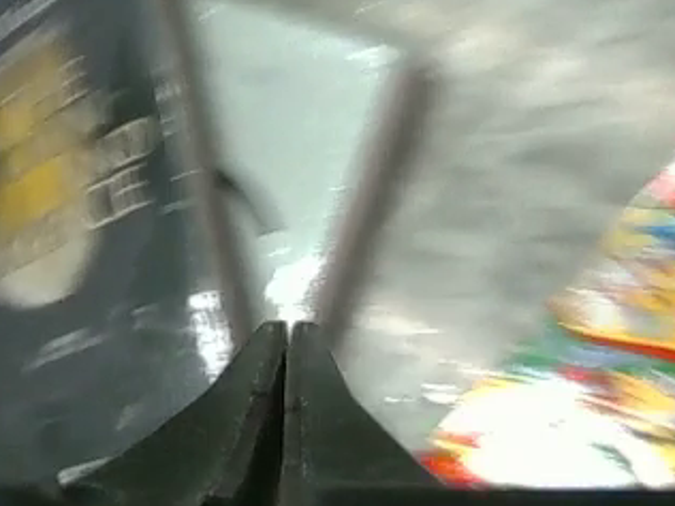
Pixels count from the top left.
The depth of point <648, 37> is 242 mm.
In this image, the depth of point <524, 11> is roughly 263 mm.
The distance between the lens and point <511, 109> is 263 mm.
